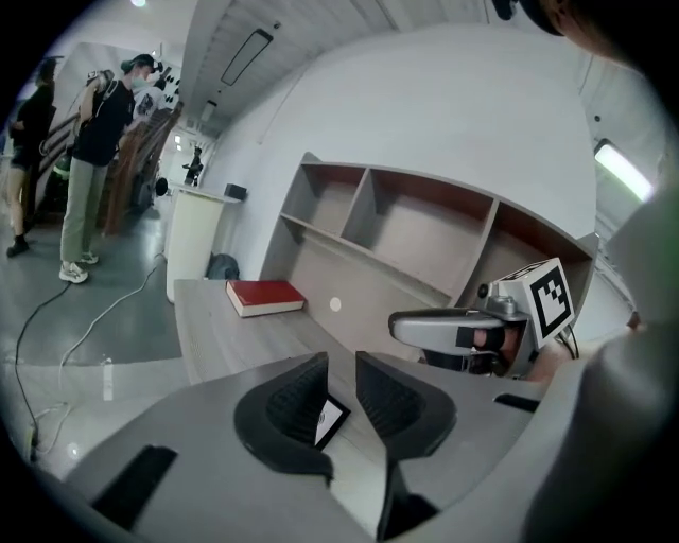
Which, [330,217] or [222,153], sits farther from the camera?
[222,153]

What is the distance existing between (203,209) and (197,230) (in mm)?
148

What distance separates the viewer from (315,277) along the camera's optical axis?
64.0 cm

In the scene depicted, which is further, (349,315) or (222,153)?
(222,153)

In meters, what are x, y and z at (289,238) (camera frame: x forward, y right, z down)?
(0.667, -0.216, -0.144)

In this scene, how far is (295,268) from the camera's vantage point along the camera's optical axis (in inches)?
27.99

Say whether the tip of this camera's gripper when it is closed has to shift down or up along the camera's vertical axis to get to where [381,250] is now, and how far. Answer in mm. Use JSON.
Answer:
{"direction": "up", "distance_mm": 116}

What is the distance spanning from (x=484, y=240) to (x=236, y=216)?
1.50 m

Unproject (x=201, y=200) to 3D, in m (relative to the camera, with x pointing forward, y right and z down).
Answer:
(0.735, -0.822, -0.420)

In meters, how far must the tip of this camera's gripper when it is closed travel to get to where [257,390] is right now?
0.07

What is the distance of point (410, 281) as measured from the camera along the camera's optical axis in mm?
426

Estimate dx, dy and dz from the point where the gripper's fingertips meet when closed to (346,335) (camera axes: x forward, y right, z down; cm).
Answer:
(43.5, 1.8, 17.6)

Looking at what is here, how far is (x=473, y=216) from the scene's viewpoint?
1.118 feet

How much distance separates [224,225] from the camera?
1281 millimetres

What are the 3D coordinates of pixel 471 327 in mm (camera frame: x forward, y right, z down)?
(117, 120, 51)

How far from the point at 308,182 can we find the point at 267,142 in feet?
3.19

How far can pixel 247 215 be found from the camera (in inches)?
40.74

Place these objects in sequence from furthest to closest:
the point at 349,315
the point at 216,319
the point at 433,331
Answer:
the point at 349,315 → the point at 216,319 → the point at 433,331

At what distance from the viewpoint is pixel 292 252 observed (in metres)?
0.71

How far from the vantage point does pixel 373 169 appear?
0.39 meters

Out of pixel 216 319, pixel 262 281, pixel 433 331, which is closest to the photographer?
pixel 433 331

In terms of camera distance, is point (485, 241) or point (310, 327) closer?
point (485, 241)

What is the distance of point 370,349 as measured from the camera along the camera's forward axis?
491mm

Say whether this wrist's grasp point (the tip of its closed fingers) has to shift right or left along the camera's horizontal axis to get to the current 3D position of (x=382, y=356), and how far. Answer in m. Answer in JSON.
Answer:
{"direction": "right", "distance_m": 0.020}

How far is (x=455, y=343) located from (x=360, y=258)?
0.43 meters

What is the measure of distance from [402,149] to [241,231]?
112.6 cm

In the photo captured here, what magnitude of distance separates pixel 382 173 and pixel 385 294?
1.151ft
